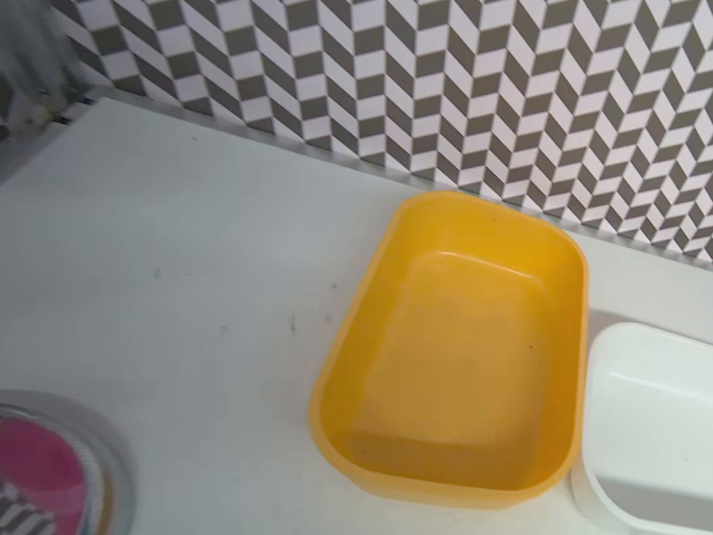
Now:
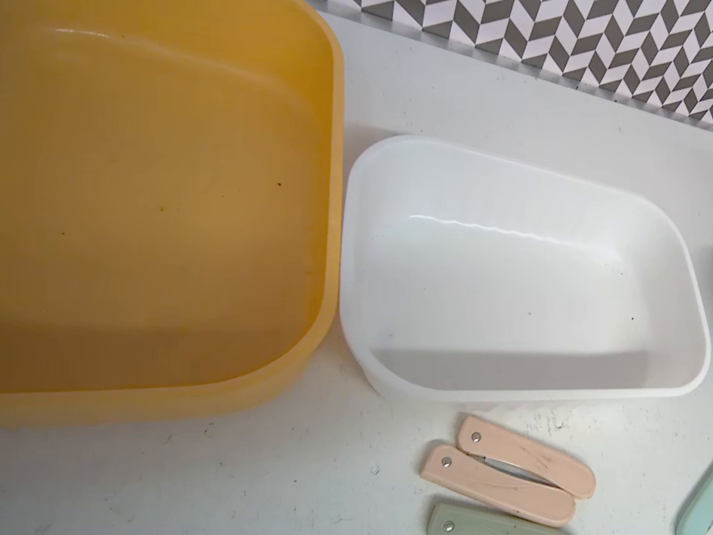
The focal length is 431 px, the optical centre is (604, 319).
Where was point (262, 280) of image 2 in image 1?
[516, 413]
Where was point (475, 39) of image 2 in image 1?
[651, 239]
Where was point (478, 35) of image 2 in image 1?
[655, 236]
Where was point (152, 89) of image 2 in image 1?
[471, 284]
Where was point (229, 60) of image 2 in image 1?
[510, 265]
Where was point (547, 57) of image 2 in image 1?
[702, 250]
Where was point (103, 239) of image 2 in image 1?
[441, 378]
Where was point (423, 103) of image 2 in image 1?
[614, 287]
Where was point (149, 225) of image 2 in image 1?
[462, 370]
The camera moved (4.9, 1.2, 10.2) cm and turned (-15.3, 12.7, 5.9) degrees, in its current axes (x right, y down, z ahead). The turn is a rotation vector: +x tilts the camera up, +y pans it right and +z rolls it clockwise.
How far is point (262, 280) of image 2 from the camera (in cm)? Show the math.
Match in image 1: (516, 413)
Lens distortion: small
With the camera's turn undone = (516, 413) rotated by (15.3, -12.7, -5.9) degrees = (418, 313)
Shift in x = 418 - 262 = 156 px
Pixels from centre = 418 - 604 = -186 px
Depth = (focal length · move right - pixels from centre · move ahead) / shift = (431 · 4.9 - (-186) · 10.2) / 156 = (2111.9 - (-1897.2)) / 156 = 4009.1 / 156 = 25.7 cm
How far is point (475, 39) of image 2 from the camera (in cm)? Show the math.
Match in image 1: (651, 239)
Lens distortion: small, but non-square pixels can throw off triangulation
Depth by eye ≈ 44.4 cm
